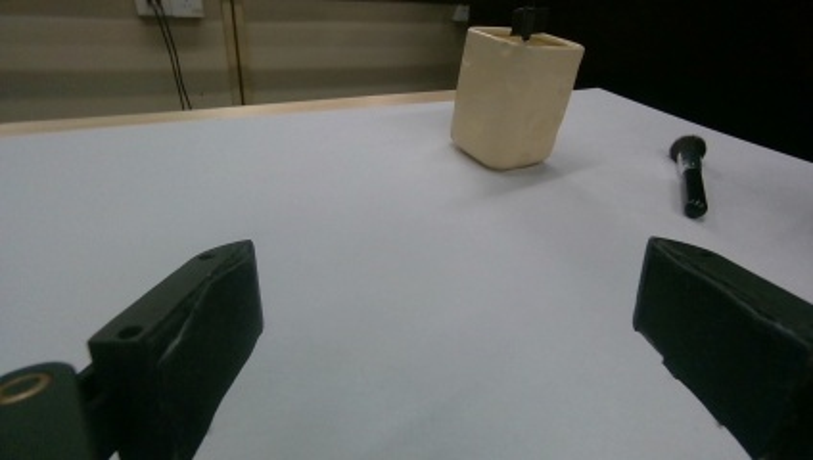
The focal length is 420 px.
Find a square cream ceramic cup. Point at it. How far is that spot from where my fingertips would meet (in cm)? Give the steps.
Where the fingertips would meet: at (445, 254), depth ≈ 11.2 cm
Square cream ceramic cup: at (518, 73), depth ≈ 32.6 cm
Forward = object depth - fingertip depth = 32.6 - 11.2 = 21.4 cm
Right of the fingertips ≈ 7.8 cm
Down from the fingertips ≈ -13.0 cm
Distance = √(forward² + right² + down²) = √(21.4² + 7.8² + (-13.0)²) = 26.2 cm
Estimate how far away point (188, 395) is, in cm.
6.6
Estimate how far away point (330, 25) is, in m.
1.485
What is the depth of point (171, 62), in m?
1.250
